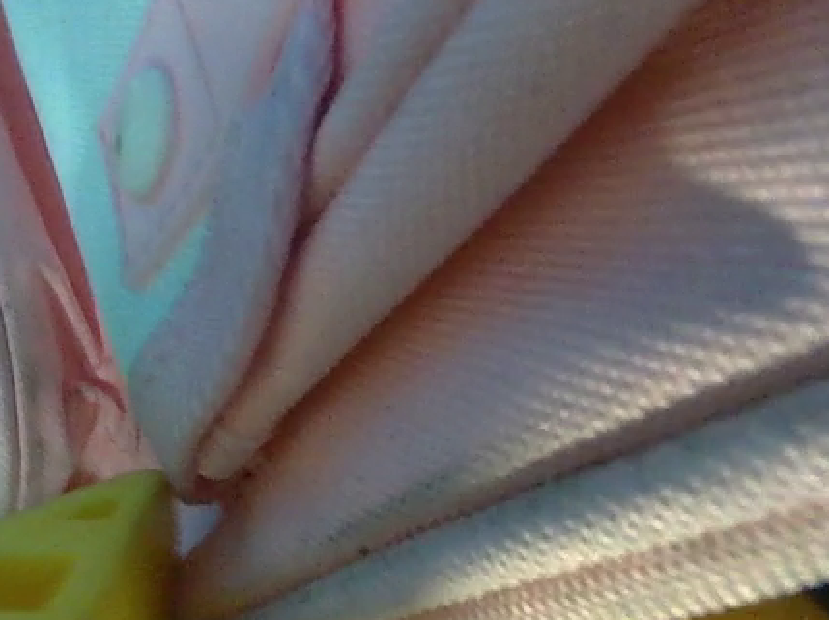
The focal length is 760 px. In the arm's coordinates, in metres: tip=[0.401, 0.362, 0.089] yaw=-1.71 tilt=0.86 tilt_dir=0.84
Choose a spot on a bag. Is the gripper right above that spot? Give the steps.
Bag: pixel (457, 112)
Spot straight below the gripper: (327, 508)
Error right in the picture ≈ 0.033 m
Error up in the picture ≈ 0.044 m
Picture right, in the arm's axes = (cos(yaw), sin(yaw)) = (cos(-1.71), sin(-1.71)) = (-0.139, -0.990)
Picture up, in the arm's axes = (-sin(yaw), cos(yaw)) = (0.990, -0.139)
Move = error right × picture right + error up × picture up = 0.033 × (-0.139, -0.990) + 0.044 × (0.990, -0.139) = (0.039, -0.039) m
Target = tip + move = (0.401, 0.362) + (0.039, -0.039) = (0.440, 0.323) m
Distance to move = √(0.039² + (-0.039)²) = 0.055 m
Lined up (within 0.02 m)? 0.055 ≥ 0.02, so no
